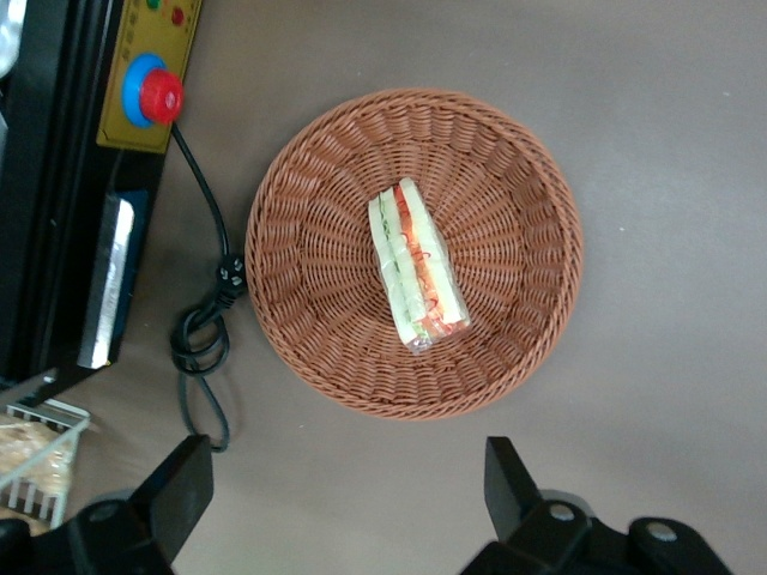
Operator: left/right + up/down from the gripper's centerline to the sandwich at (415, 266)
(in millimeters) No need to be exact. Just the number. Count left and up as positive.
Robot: -35, 40
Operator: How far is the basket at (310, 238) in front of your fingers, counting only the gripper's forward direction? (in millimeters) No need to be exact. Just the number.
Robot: 297
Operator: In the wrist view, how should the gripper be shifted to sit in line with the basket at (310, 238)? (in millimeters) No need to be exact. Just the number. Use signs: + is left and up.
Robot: 59, 57
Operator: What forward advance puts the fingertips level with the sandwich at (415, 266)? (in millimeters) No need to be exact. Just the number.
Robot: 208
